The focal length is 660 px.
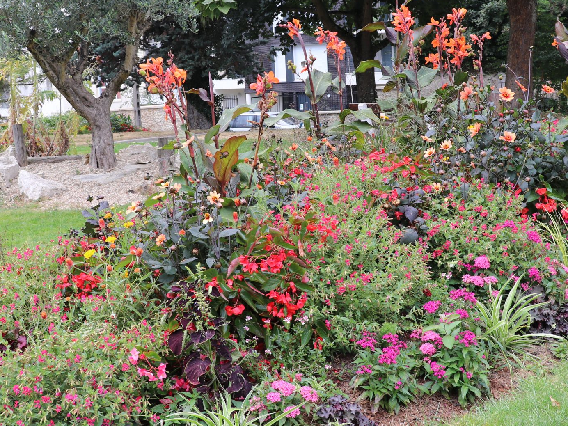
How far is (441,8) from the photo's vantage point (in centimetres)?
1484

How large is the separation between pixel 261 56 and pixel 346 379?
19.3 m

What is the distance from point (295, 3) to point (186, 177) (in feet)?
42.9

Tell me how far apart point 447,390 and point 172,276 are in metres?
1.53

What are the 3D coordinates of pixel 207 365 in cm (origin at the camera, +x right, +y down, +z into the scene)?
(-36, 72, 320)

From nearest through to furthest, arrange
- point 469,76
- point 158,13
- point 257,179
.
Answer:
1. point 257,179
2. point 469,76
3. point 158,13

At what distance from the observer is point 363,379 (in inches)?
129

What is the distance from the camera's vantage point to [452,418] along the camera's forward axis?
10.2ft

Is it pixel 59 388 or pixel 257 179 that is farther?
pixel 257 179

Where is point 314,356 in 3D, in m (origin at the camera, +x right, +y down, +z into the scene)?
(0.16, 0.73, 3.39)

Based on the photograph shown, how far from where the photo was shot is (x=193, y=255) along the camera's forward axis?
3.52 meters

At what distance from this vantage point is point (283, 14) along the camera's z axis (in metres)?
17.3

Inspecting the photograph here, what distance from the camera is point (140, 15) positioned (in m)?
10.7

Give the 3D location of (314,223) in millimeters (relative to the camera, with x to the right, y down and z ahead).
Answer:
(165, 51, 3542)

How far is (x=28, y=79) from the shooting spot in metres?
14.8

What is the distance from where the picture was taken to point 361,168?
4.62 meters

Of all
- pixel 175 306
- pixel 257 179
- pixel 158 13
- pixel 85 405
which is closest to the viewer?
pixel 85 405

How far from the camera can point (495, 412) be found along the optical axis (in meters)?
2.94

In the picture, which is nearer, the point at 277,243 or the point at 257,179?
the point at 277,243

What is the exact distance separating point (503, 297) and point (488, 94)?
212cm

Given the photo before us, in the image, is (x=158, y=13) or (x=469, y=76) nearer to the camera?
(x=469, y=76)

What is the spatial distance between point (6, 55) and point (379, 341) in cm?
912

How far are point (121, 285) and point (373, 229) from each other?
1.42 m
